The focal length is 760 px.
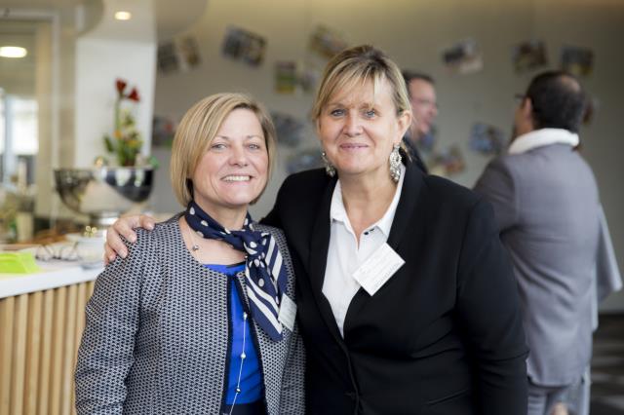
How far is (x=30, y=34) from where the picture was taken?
4516 millimetres

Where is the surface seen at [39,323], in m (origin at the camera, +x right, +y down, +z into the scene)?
(-0.90, 0.39, 2.50)

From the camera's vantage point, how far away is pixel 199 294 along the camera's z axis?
5.47ft

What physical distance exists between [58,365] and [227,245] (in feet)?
3.79

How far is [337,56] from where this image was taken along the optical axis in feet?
6.03

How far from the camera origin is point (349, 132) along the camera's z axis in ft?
5.81

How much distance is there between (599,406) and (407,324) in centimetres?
331

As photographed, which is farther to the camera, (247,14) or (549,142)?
(247,14)

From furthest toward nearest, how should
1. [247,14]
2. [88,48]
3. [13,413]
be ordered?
[247,14] → [88,48] → [13,413]

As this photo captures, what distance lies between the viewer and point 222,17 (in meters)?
6.64

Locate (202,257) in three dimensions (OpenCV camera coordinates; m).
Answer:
(-0.25, 0.11, 1.73)

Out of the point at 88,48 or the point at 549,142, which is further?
the point at 88,48

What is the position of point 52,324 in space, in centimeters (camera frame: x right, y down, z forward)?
(-89, 40, 260)

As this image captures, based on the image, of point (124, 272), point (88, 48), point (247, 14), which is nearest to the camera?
point (124, 272)

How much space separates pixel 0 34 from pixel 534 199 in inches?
129

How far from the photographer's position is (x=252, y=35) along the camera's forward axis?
6.68 m

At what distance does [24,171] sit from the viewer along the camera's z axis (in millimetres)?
4672

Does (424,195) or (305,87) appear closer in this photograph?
(424,195)

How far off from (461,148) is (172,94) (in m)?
2.76

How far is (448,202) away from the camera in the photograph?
177 centimetres

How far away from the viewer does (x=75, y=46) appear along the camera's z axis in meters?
4.46

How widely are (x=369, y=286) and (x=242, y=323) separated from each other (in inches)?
11.8

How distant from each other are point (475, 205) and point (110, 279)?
0.84m
